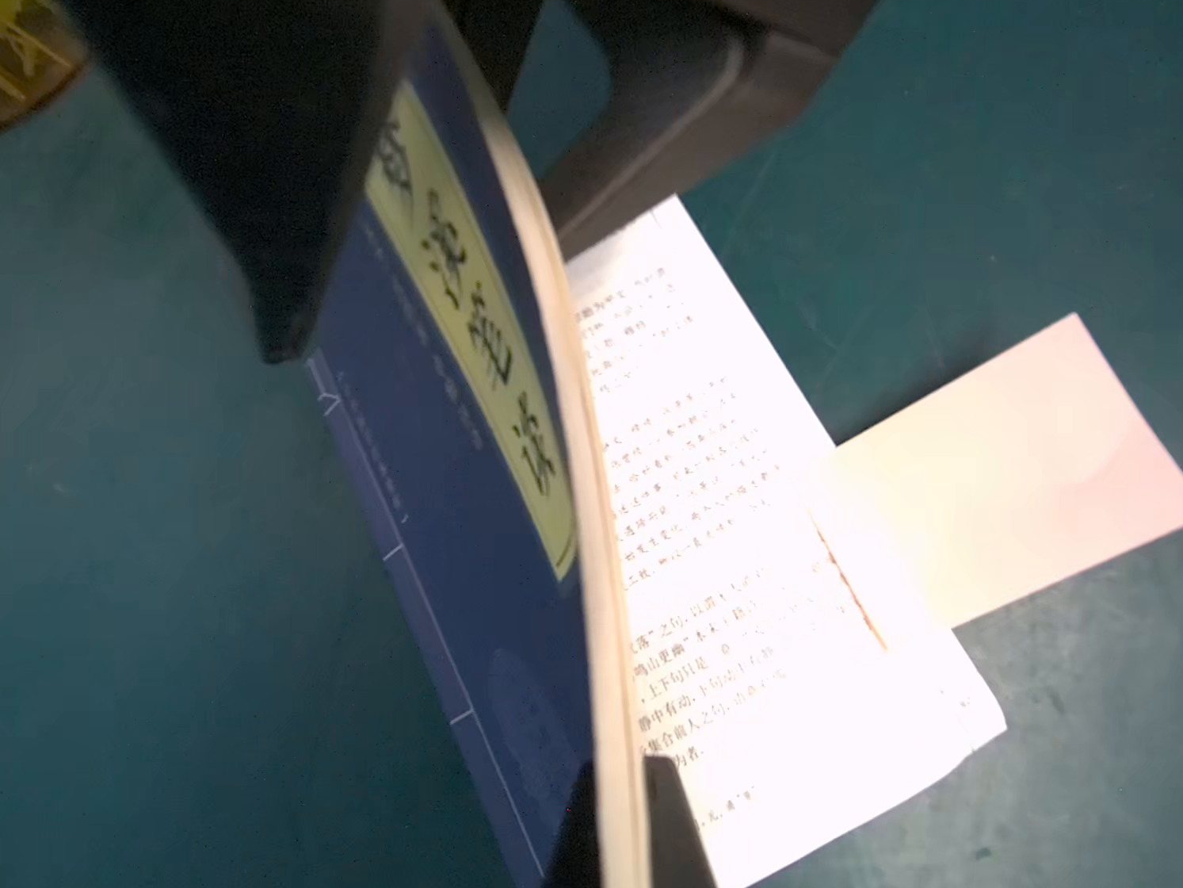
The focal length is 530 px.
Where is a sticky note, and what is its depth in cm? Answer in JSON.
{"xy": [1020, 461], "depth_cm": 14.0}
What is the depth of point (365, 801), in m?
0.15
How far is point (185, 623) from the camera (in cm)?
17.2
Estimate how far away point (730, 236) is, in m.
0.17
